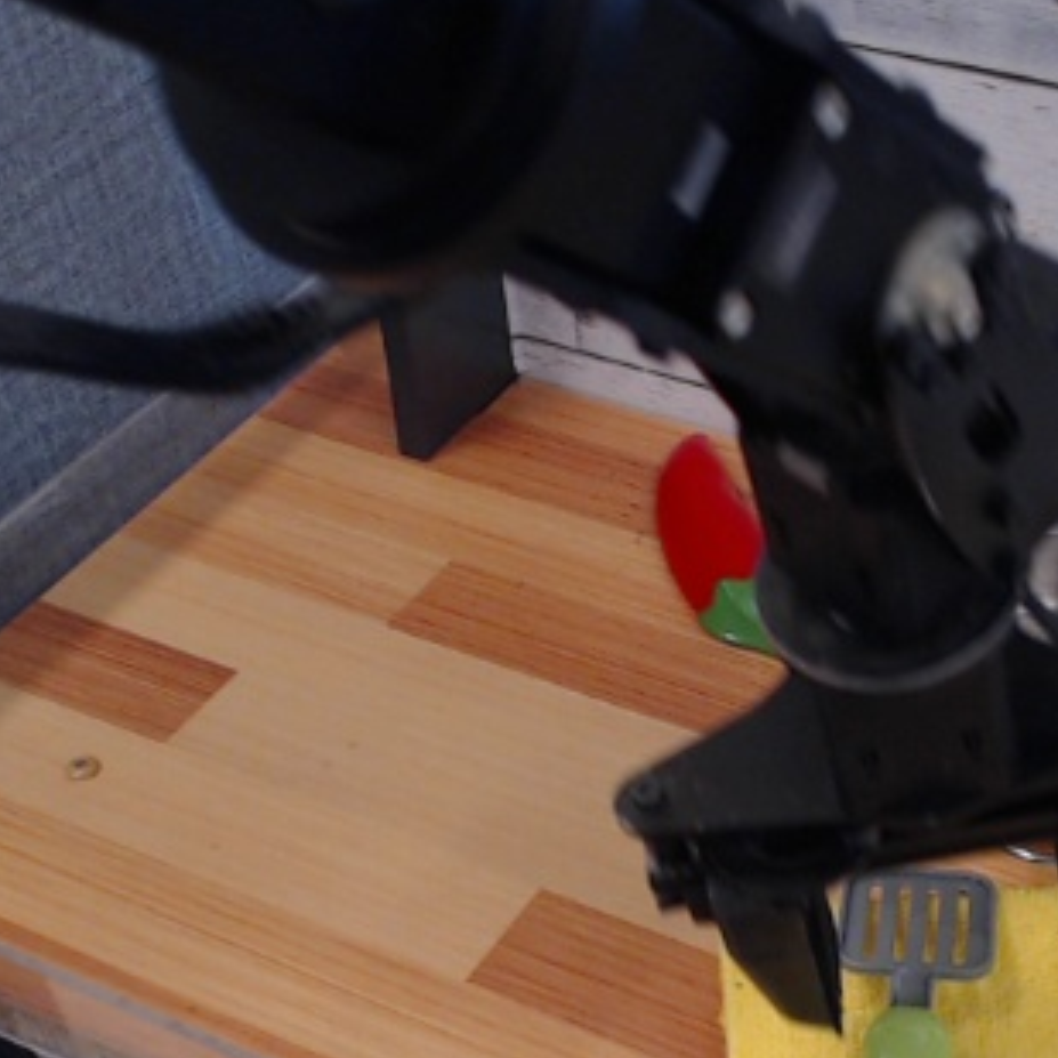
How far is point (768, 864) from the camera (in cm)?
34.9
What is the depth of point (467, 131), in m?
0.174
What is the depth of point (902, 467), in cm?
26.7
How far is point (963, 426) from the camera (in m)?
0.256
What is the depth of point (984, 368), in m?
0.252
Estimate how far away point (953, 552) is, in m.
0.286
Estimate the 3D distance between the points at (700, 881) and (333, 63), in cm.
20.4
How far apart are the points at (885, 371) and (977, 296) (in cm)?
1.5
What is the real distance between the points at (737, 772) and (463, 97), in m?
0.180
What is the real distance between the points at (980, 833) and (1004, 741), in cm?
3.5
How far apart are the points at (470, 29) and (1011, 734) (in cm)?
17.6
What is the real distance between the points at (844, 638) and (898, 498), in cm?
3.3
